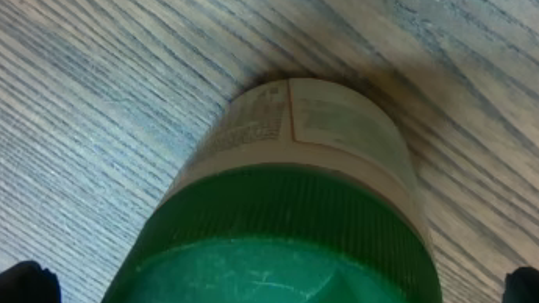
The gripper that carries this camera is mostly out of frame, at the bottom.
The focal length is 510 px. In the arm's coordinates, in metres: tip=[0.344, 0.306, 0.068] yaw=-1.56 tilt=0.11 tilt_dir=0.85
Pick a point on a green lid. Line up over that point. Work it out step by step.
Green lid: pixel (274, 292)
Where the gripper would land: (288, 291)
Error right in the image ≈ -0.001 m
Error up in the image ≈ 0.013 m
Image right, in the arm's axes = (cos(yaw), sin(yaw)) = (cos(-1.56), sin(-1.56)) = (0.011, -1.000)
Image up, in the arm's axes = (-sin(yaw), cos(yaw)) = (1.000, 0.011)
Move = error right × image right + error up × image up = -0.001 × (0.011, -1.000) + 0.013 × (1.000, 0.011) = (0.013, 0.001) m
Goal = tip + move = (0.344, 0.306) + (0.013, 0.001) = (0.357, 0.307) m
Length of the move = √(0.013² + 0.001²) = 0.013 m
Lined up to begin with (within 0.02 m)? 0.013 < 0.02, so yes
